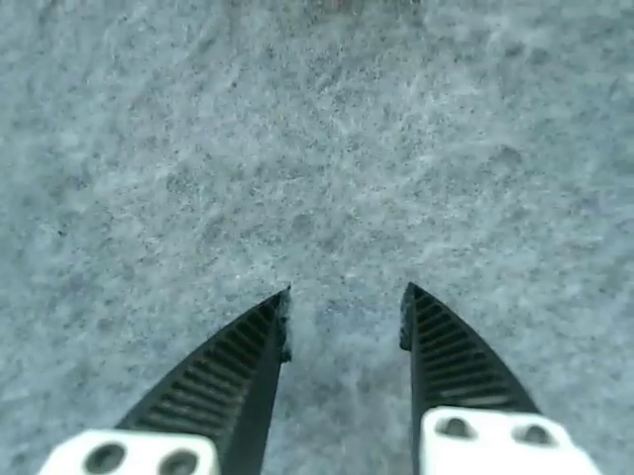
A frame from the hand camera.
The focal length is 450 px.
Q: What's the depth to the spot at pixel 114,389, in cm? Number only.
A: 14.2
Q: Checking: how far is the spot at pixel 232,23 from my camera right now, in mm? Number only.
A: 143
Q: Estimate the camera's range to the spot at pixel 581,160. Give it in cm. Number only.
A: 12.5
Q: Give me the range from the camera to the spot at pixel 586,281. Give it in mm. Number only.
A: 123
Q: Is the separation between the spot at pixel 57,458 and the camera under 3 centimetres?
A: No.
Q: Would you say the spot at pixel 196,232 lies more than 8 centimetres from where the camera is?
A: Yes.
